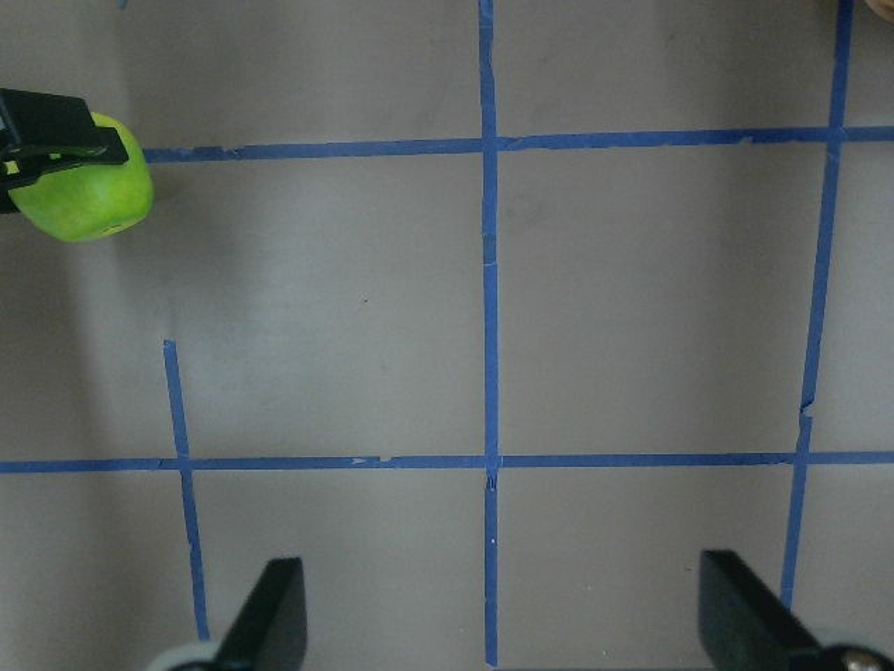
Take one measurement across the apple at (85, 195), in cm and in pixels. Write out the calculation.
Actual size ≈ 7.9 cm
Opposite edges: (46, 232), (138, 147)
Size in pixels = √((138 − 46)² + (232 − 147)²) = 125 px
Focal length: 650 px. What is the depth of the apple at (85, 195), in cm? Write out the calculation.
Distance = focal length × actual size ÷ size in pixels = 650 × 7.9 ÷ 125 = 41.1 cm
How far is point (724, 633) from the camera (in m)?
0.132
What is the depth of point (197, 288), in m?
0.486
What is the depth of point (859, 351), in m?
0.477
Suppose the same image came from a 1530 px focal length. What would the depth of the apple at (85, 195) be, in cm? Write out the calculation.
Distance = focal length × actual size ÷ size in pixels = 1530 × 7.9 ÷ 125 = 96.7 cm
